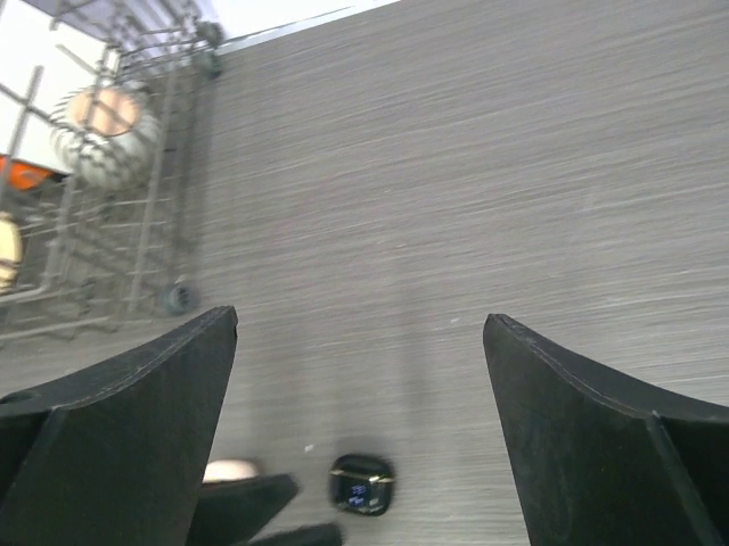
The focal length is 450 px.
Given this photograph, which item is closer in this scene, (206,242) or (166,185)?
(206,242)

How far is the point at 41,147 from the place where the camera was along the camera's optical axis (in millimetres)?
490

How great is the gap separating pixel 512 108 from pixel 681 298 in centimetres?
23.8

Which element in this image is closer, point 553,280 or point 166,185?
point 553,280

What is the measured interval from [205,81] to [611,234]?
20.74 inches

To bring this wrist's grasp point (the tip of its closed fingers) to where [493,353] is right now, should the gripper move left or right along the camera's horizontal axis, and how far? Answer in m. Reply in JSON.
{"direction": "right", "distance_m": 0.043}

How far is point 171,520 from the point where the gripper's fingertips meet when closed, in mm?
75

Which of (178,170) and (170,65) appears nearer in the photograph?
(178,170)

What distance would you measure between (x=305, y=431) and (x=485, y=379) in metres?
0.166

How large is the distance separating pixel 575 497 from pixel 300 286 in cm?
38.3

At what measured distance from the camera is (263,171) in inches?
20.27

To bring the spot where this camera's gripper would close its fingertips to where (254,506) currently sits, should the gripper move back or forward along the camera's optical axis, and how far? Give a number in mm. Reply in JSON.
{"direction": "forward", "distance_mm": 127}

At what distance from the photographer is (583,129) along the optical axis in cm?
42.4

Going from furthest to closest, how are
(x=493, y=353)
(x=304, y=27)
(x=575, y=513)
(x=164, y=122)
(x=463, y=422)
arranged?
(x=304, y=27), (x=164, y=122), (x=463, y=422), (x=493, y=353), (x=575, y=513)

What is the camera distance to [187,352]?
0.365 feet

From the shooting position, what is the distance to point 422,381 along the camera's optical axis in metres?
0.387

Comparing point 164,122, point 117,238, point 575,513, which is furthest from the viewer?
point 117,238

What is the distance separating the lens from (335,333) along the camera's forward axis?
424mm

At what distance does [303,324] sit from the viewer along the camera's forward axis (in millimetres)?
437

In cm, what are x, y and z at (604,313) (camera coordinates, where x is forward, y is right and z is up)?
(36.3, 19.5, -3.4)

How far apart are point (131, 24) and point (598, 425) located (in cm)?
74.0

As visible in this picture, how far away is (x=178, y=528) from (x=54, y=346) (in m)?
0.519

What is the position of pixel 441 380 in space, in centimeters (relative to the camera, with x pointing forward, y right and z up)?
(38.2, 6.4, -9.3)

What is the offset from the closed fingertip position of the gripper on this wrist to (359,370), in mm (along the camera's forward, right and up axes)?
(256, -3, -71)

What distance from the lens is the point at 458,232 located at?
424mm

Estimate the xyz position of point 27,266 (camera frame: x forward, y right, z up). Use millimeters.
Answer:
(555, -426, 7)

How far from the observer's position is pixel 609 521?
0.076 meters
